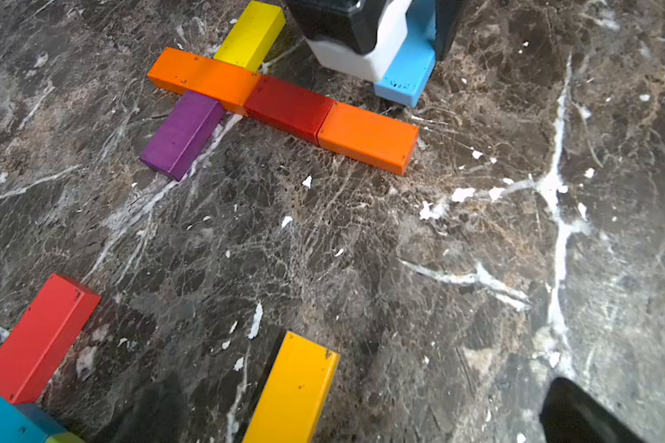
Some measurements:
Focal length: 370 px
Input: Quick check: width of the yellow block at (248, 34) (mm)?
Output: 34 millimetres
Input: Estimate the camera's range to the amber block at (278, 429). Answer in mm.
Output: 176 millimetres
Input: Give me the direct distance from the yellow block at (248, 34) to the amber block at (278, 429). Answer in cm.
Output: 25.0 centimetres
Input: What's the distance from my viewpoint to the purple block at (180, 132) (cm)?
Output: 25.5 centimetres
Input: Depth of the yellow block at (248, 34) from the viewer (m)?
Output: 0.285 metres
